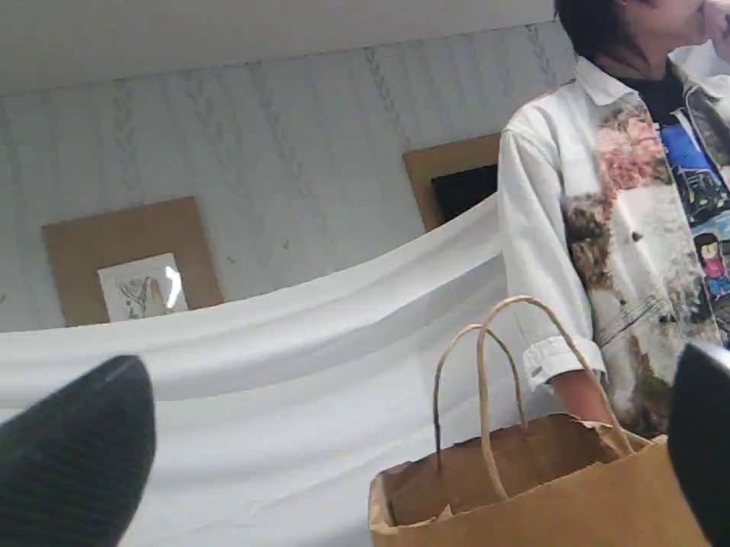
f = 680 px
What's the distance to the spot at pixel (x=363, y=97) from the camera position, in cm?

372.9

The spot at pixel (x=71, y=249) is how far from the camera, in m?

3.302

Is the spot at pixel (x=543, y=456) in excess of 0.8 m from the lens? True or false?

false

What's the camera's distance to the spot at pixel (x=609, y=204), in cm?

86.2

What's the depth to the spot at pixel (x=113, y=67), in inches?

129.0

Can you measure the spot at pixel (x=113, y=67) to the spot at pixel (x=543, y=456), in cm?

325.6

